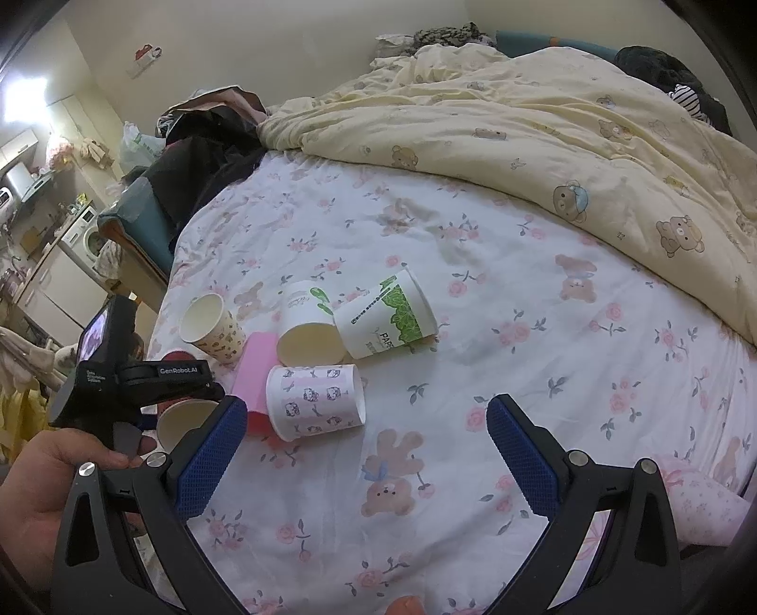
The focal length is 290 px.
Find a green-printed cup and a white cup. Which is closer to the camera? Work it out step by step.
Green-printed cup: at (395, 314), depth ≈ 24.8 cm
White cup: at (208, 325), depth ≈ 29.8 cm
Comparison: 24.8 < 29.8
Answer: green-printed cup
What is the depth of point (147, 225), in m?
0.497
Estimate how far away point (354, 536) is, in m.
0.185
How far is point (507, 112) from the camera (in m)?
0.401
